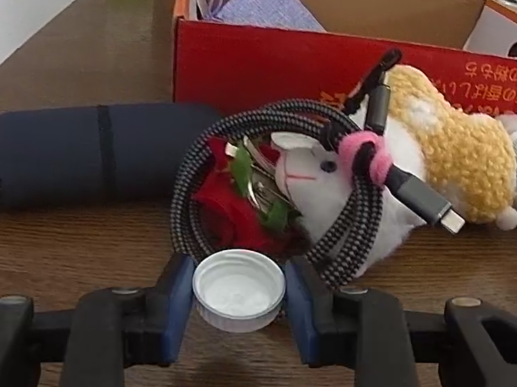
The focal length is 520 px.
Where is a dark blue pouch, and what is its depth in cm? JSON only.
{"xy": [78, 155], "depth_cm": 23.7}
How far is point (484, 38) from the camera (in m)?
0.51
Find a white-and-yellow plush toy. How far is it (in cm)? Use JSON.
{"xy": [452, 148], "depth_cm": 23.8}
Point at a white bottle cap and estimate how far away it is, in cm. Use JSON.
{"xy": [239, 303], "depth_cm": 12.9}
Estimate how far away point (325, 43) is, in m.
0.29
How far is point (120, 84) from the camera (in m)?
0.38
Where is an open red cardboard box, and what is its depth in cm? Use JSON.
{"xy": [279, 54], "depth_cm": 29.7}
